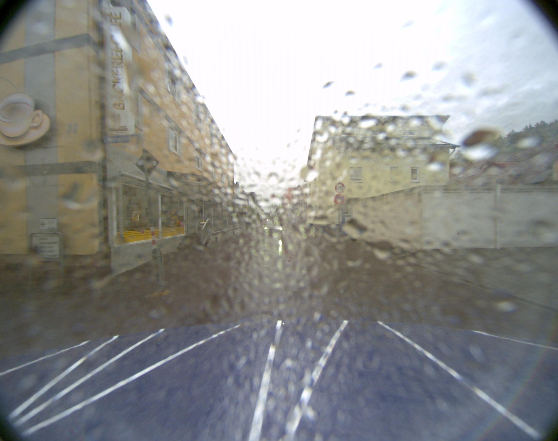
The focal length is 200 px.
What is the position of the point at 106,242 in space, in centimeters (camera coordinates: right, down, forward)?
(-499, 57, 565)

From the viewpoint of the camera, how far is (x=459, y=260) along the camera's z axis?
7180mm

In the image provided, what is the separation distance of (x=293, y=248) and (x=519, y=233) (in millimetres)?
9200

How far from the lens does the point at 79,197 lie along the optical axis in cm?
512

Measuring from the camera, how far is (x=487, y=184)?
25.2 m

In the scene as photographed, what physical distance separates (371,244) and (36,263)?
12.6m

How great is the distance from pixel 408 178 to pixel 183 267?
58.6ft

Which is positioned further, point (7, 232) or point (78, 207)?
point (7, 232)

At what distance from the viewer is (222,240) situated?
13.0 m

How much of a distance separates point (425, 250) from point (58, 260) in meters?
11.4

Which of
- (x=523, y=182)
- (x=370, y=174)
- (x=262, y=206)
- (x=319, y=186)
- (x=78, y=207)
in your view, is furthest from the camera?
(x=262, y=206)

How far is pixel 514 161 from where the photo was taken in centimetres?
2516

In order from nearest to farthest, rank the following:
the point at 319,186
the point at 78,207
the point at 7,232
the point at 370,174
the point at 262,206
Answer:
the point at 78,207, the point at 7,232, the point at 370,174, the point at 319,186, the point at 262,206

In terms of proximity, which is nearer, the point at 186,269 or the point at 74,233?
the point at 74,233

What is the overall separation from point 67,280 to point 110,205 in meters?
2.24

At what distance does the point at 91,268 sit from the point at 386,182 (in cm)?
1837

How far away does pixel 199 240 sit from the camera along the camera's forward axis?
9091 mm

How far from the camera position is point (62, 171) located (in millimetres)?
5162

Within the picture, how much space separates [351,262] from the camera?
7525mm

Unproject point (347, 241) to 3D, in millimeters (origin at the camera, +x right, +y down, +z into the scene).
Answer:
(4521, 1276, 13172)

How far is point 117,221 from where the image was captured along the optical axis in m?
5.81

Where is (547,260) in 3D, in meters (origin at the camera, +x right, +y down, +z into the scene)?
(8.65, 1.23, 6.34)

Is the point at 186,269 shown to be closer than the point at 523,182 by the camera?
Yes
